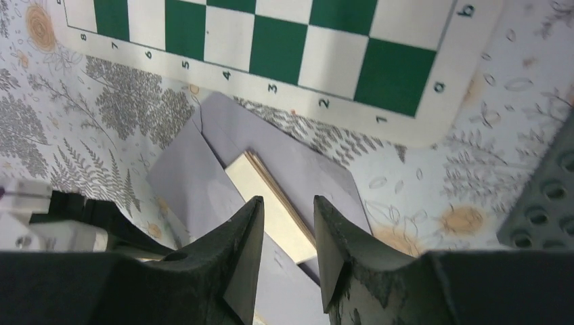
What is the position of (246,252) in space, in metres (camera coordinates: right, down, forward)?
(-0.014, 0.027, 0.092)

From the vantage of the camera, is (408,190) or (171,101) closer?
(408,190)

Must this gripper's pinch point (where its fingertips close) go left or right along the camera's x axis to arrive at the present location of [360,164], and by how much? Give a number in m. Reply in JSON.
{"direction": "right", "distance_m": 0.047}

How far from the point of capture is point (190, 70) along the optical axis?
8.62 inches

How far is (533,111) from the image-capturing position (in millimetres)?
147

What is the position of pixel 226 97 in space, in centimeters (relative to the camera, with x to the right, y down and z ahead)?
(-4.7, -5.0, 21.6)

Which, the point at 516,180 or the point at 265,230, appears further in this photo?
the point at 265,230

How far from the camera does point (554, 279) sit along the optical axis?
31 millimetres

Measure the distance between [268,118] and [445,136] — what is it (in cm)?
11.4

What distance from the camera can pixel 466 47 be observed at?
0.15 metres

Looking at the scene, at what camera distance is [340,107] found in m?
0.18

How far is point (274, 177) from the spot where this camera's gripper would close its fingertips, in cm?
7.6

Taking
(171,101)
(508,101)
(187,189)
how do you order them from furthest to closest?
1. (187,189)
2. (171,101)
3. (508,101)

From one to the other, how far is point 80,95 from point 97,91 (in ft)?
0.09

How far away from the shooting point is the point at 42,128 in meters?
0.33

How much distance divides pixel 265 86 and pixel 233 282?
15.0cm

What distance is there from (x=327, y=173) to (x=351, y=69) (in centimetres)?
7.1

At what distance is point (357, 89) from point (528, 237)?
0.414ft

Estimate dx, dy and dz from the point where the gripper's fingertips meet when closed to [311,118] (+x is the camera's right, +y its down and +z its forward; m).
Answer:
(0.015, -0.050, 0.046)

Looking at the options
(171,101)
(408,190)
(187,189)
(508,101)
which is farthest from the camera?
(187,189)

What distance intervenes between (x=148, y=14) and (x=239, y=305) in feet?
0.73

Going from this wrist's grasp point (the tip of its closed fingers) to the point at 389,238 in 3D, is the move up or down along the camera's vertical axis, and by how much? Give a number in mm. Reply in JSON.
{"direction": "down", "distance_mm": 33}

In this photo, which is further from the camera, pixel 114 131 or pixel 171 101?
pixel 114 131

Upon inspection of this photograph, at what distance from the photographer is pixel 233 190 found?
0.24 m

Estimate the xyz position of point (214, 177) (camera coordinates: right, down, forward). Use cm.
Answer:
(-6.3, 1.0, 24.7)

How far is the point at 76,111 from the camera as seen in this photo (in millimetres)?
294

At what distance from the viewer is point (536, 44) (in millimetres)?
138
